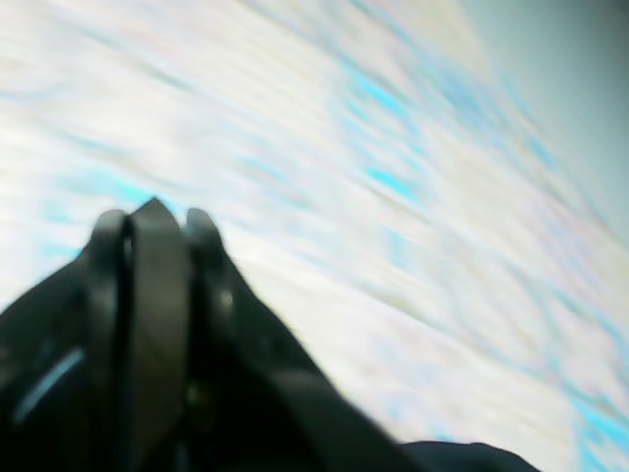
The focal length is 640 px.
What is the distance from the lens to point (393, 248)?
42.0 cm

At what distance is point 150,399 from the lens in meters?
0.093

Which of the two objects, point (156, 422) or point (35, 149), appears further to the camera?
point (35, 149)

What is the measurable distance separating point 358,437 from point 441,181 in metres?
0.429

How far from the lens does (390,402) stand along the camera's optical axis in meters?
0.360

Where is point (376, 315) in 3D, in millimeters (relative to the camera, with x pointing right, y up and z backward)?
(33, -46, -382)

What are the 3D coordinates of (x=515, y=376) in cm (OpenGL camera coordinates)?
(12.4, -9.1, -44.6)

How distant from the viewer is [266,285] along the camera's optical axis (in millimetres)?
336

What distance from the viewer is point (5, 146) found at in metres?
0.271

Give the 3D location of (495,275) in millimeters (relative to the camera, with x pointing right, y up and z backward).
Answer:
(118, -29, -479)

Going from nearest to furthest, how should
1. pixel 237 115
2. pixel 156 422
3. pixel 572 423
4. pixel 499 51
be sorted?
pixel 156 422 < pixel 237 115 < pixel 572 423 < pixel 499 51

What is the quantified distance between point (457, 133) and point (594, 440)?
23.7 centimetres

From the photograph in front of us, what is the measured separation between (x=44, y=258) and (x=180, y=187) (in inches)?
3.58

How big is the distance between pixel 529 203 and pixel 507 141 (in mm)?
58

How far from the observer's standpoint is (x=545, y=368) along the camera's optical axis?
0.471 m

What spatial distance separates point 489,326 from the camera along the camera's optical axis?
449 mm

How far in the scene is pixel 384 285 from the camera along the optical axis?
39.7cm

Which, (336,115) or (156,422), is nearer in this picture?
(156,422)

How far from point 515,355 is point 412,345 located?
97mm

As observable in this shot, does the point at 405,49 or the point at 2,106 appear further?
the point at 405,49

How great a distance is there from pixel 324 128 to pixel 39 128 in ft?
0.642

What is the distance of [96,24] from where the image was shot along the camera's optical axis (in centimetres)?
34.2

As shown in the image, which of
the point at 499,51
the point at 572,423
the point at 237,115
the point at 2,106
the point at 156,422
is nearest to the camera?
the point at 156,422
